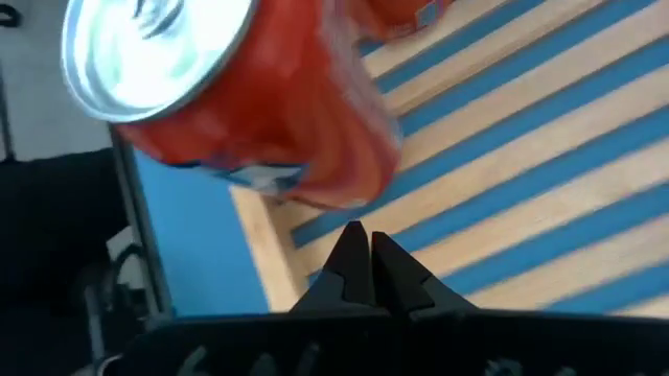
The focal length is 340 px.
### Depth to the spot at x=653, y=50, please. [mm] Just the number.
140

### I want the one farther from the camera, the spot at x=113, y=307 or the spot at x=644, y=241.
spot at x=113, y=307

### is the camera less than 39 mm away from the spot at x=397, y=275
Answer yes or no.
No.

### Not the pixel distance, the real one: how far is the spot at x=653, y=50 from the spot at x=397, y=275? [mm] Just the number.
154

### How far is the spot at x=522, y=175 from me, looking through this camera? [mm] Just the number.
149

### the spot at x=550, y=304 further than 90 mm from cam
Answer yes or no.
Yes.

